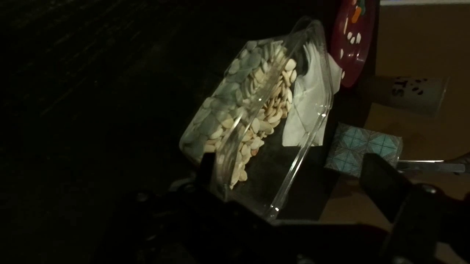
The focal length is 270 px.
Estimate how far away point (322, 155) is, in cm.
56.6
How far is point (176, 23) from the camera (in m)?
0.20
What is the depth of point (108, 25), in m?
0.16
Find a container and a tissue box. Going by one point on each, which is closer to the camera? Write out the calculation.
Container: pixel (266, 59), depth ~ 24.6 cm
Tissue box: pixel (358, 141), depth ~ 56.5 cm
Comparison: 24.6 < 56.5
Answer: container
